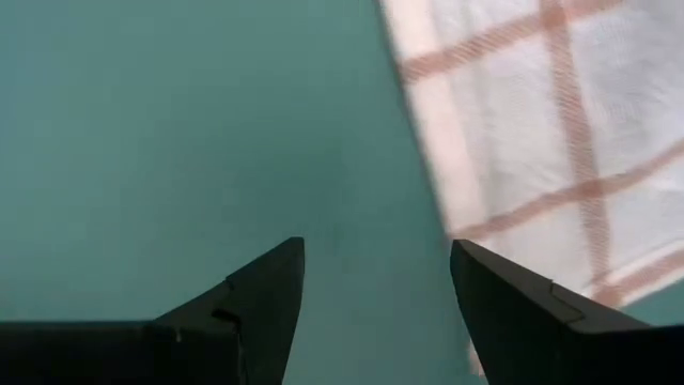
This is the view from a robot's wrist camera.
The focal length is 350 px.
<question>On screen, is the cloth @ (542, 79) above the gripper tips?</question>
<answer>yes</answer>
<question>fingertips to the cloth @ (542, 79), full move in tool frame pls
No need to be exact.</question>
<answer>2 in right, 2 in up and 1 in forward</answer>
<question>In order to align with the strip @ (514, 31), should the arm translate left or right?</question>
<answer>right</answer>
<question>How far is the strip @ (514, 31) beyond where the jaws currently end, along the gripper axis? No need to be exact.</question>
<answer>1 in</answer>
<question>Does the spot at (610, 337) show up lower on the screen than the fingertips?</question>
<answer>yes</answer>
